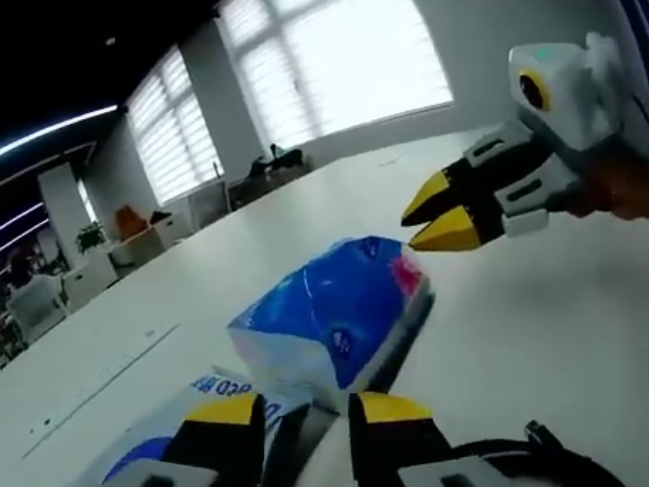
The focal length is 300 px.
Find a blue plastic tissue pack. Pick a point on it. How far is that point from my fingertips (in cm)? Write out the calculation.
Where the fingertips would meet: pixel (307, 370), depth: about 12.4 cm
Blue plastic tissue pack: pixel (324, 330), depth: about 16.5 cm
Forward = object depth - fingertip depth = 16.5 - 12.4 = 4.1 cm
Right of the fingertips: about 0.9 cm
Down from the fingertips: about -0.8 cm
Distance = sqrt(forward^2 + right^2 + down^2) = sqrt(4.1^2 + 0.9^2 + (-0.8)^2) = 4.3 cm
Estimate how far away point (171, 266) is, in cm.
70.6
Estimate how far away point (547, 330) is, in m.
0.151
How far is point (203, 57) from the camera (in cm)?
269.3
